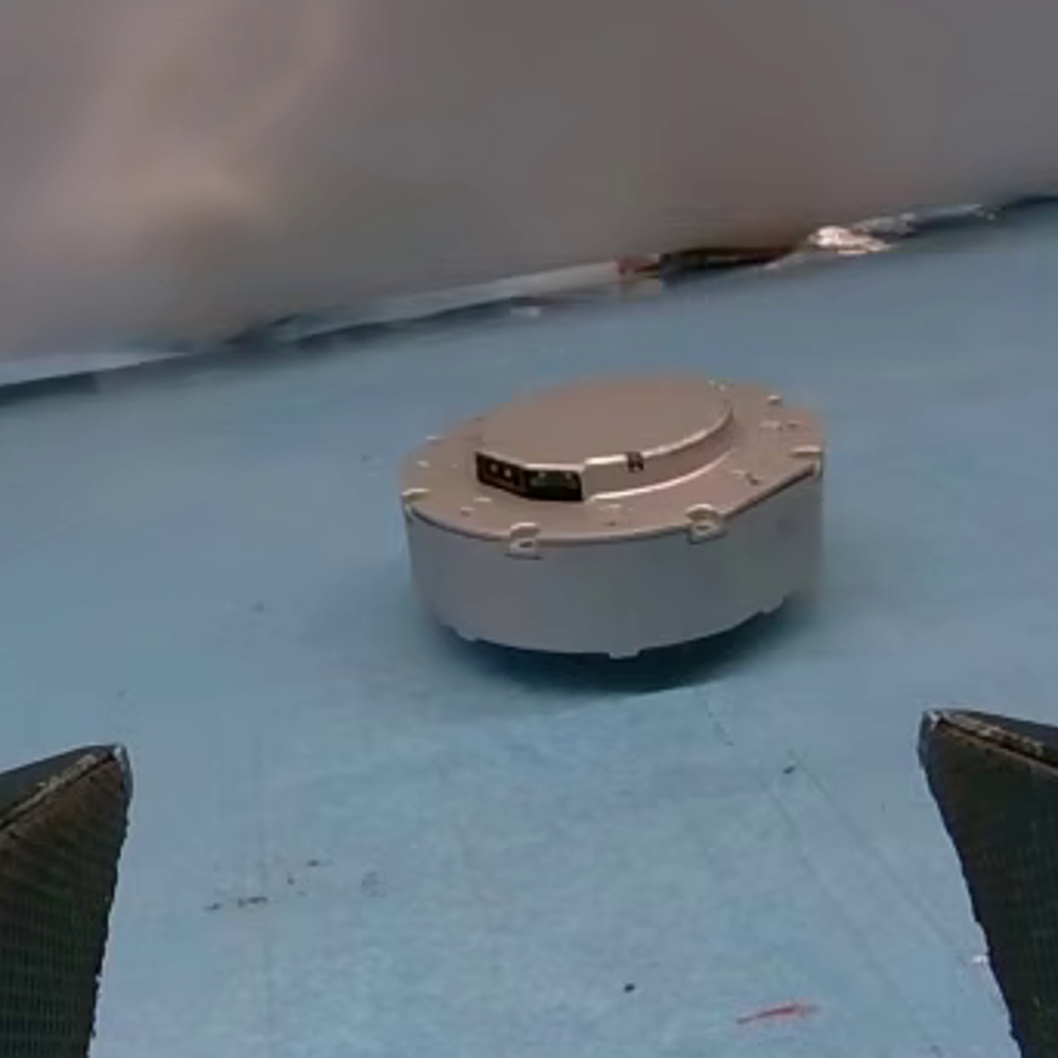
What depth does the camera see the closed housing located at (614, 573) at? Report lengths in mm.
255
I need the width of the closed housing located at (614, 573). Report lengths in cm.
9.2
